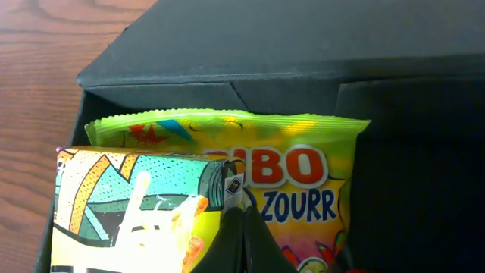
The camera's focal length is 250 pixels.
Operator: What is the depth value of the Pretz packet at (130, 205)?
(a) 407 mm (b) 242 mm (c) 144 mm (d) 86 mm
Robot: (d)
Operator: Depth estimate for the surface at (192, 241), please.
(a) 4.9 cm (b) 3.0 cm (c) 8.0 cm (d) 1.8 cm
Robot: (c)
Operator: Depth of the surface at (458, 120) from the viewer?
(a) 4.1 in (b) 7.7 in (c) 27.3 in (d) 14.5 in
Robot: (a)
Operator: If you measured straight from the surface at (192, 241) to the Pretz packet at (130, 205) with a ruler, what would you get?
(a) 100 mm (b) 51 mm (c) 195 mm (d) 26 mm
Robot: (d)
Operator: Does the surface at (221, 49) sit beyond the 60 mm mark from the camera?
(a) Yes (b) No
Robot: (a)
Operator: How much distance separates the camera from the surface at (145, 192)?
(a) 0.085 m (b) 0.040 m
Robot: (a)
